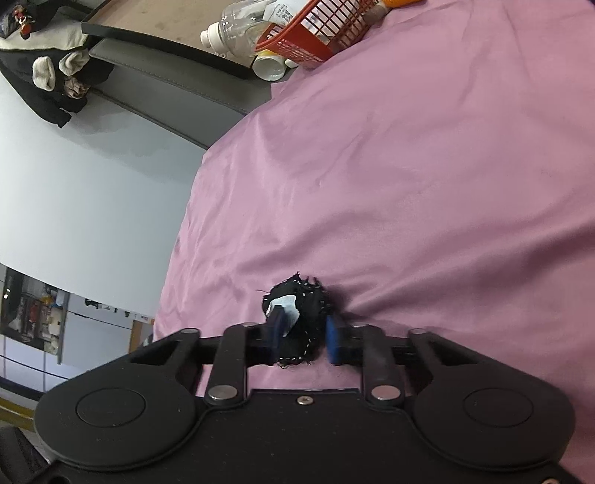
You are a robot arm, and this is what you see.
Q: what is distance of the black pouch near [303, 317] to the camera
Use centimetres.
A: Around 13.5 cm
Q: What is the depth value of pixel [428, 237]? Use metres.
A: Around 0.116 m
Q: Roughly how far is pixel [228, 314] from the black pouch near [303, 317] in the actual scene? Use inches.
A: Around 4.5 in
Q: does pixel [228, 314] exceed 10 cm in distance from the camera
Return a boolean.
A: True
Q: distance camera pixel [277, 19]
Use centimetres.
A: Around 27.9 cm
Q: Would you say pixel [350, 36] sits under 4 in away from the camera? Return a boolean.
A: False
